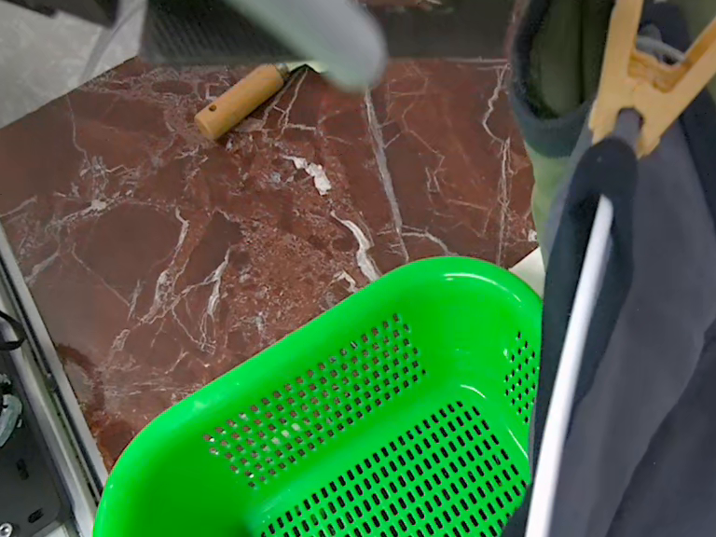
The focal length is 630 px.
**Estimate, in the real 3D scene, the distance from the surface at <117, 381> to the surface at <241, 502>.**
14.7 centimeters

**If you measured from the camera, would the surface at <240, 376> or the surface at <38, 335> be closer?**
the surface at <240, 376>

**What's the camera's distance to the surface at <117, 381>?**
49.8 centimeters

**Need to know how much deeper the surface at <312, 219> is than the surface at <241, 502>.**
12.4 centimeters

